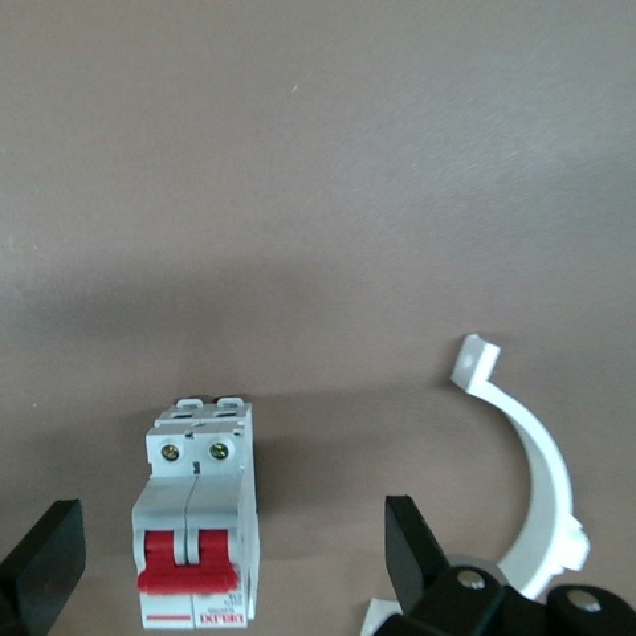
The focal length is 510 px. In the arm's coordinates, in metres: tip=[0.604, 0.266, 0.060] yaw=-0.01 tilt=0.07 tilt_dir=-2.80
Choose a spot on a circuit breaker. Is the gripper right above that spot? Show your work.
Circuit breaker: pixel (192, 530)
Going straight down, the gripper lands at: (235, 500)
Error right in the picture ~ -0.013 m
Error up in the picture ~ -0.007 m
Picture right, in the arm's axes = (cos(yaw), sin(yaw)) = (cos(-0.01), sin(-0.01)) = (1.000, -0.010)
Picture up, in the arm's axes = (-sin(yaw), cos(yaw)) = (0.010, 1.000)
Move = error right * picture right + error up * picture up = -0.013 * (1.000, -0.010) + (-0.007) * (0.010, 1.000) = (-0.013, -0.007) m
New position = tip + move = (0.604, 0.266) + (-0.013, -0.007) = (0.591, 0.259) m
Distance to move = sqrt((-0.013)**2 + (-0.007)**2) = 0.015 m
Lined up (within 0.02 m)? 0.015 < 0.02, so yes
